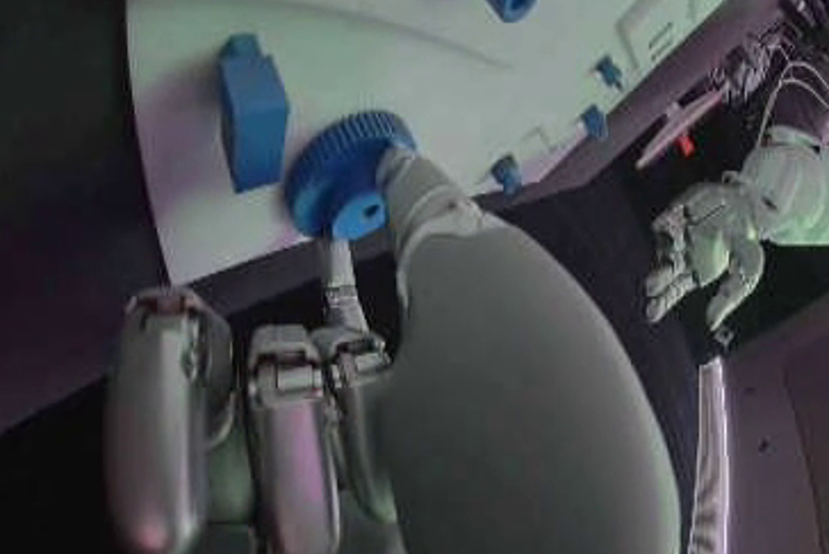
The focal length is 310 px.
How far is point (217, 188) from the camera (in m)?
0.09
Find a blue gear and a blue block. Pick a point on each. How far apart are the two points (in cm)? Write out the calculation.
Blue gear: pixel (329, 188), depth ≈ 11.2 cm
Blue block: pixel (253, 96), depth ≈ 5.3 cm
Gap in the image plane ≈ 0.1 cm
Depth gap = 11.2 - 5.3 = 5.9 cm
Straight-line distance = sqrt(gap in the image plane^2 + depth gap^2) = sqrt(0.1^2 + 5.9^2) = 5.9 cm
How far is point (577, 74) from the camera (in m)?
0.17
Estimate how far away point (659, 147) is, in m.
1.22
